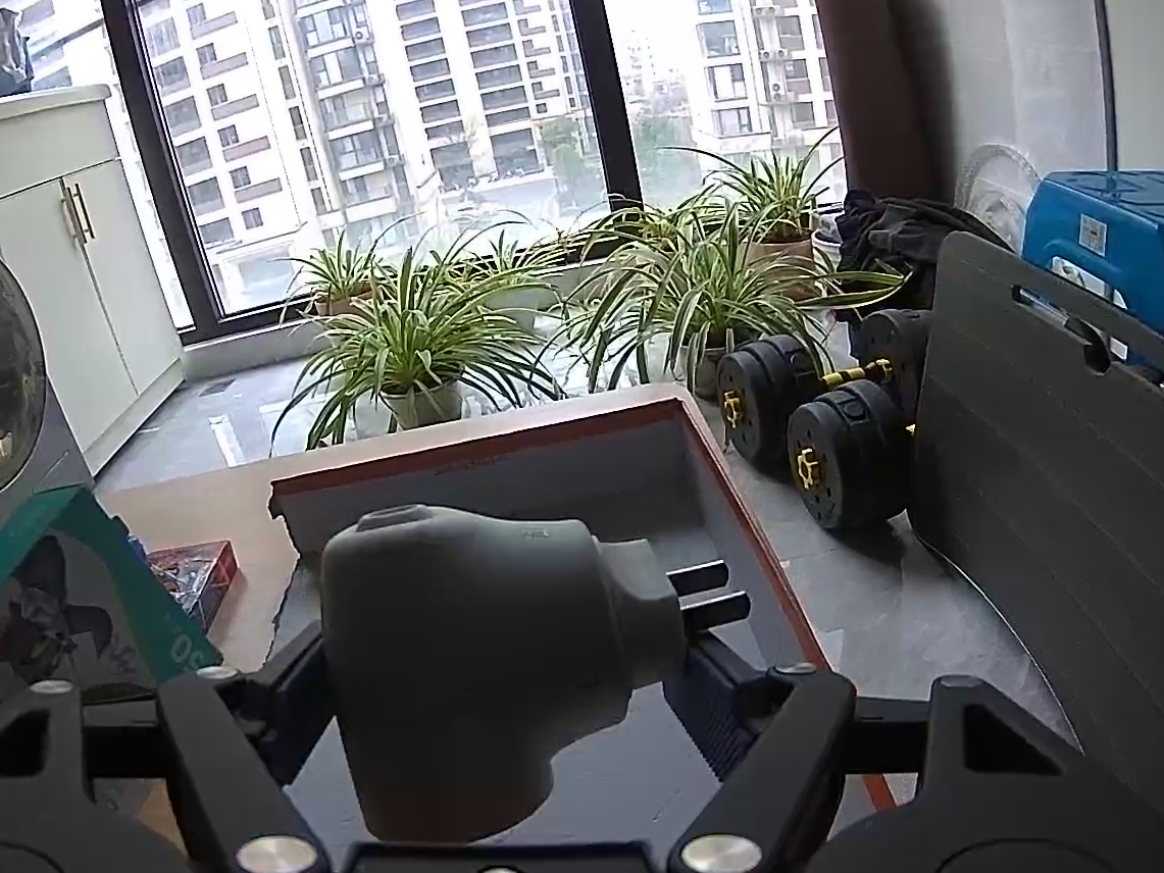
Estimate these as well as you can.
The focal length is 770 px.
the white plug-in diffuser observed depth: 10.9 centimeters.
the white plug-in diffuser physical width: 5.5 centimeters.
